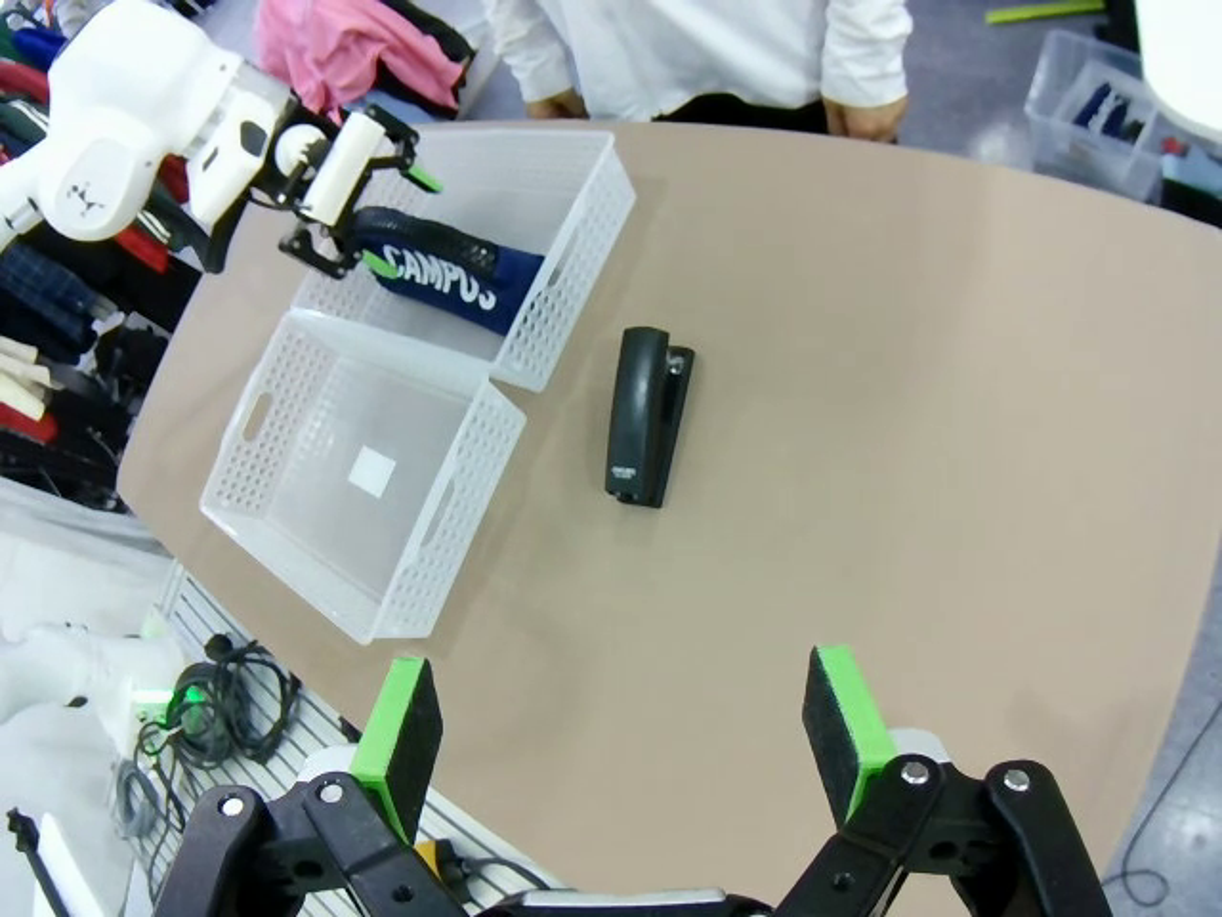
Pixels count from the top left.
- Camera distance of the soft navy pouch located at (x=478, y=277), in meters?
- roughly 0.529 m
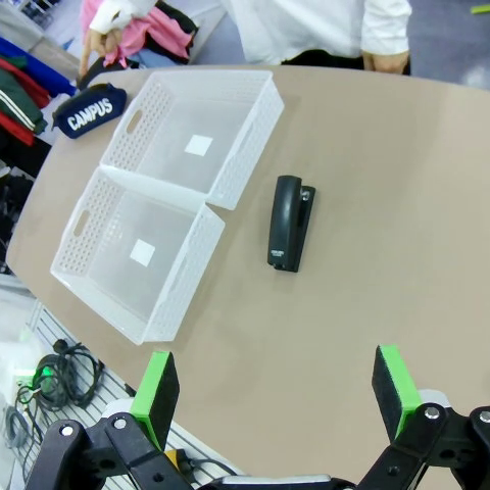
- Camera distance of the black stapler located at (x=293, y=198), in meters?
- roughly 0.448 m
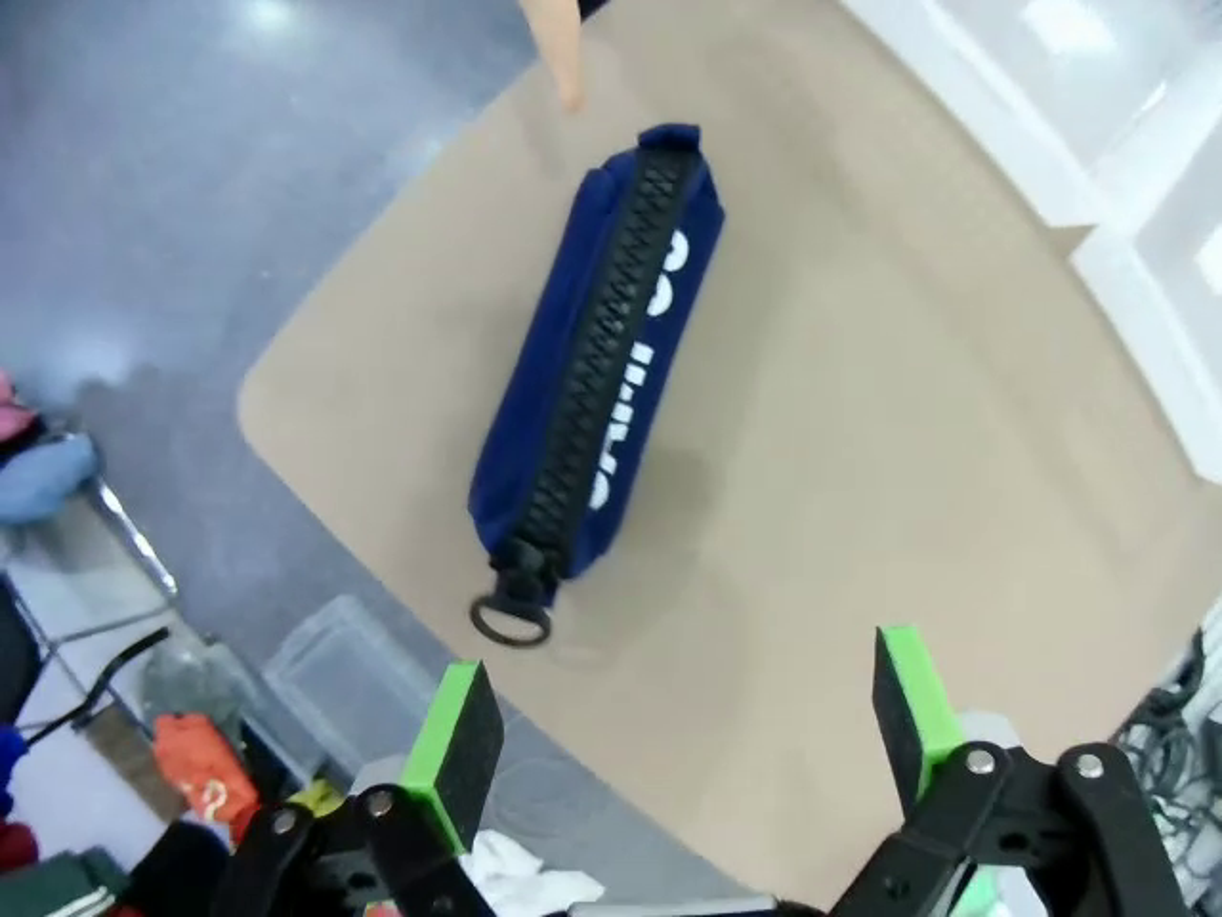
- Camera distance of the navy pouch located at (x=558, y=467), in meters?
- roughly 0.280 m
